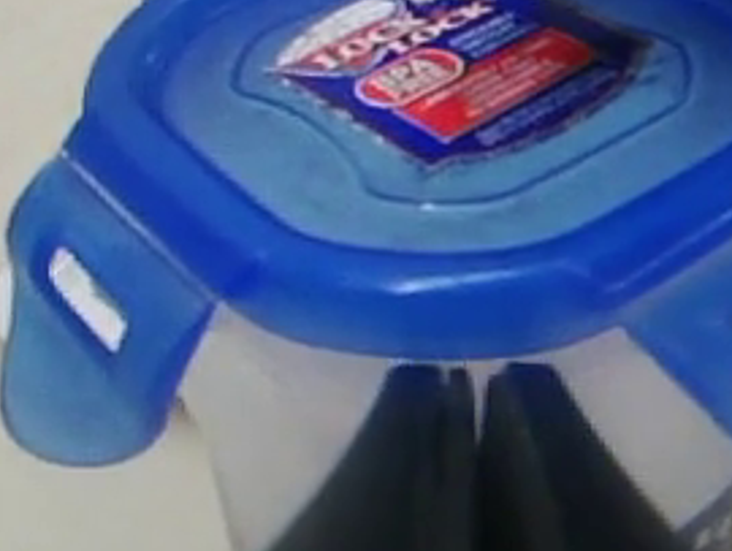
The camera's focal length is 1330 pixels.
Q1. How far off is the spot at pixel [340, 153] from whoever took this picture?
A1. About 147 millimeters

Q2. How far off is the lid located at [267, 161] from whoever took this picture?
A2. About 147 millimeters

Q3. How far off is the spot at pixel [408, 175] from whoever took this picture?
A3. About 142 millimeters

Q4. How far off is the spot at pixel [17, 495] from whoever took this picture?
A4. About 341 millimeters

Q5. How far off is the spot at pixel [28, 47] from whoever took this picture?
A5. About 512 millimeters

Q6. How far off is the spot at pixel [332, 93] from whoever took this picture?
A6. About 156 millimeters

